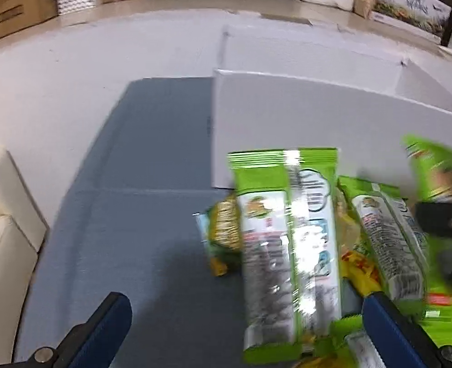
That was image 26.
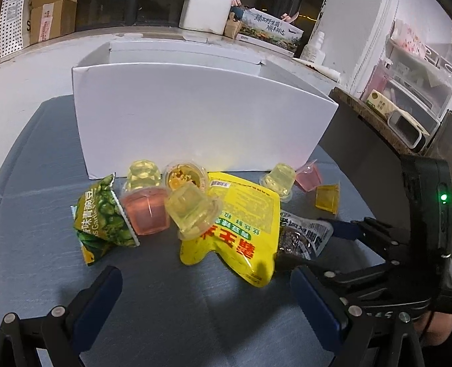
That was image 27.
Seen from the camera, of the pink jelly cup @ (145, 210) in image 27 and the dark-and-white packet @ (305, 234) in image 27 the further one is the dark-and-white packet.
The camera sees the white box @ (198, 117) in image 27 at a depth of 18.1 centimeters.
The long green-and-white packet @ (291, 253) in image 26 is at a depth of 17.5 centimeters.
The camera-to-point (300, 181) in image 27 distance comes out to 26.1 centimeters.
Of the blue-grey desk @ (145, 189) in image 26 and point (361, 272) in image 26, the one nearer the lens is point (361, 272) in image 26.
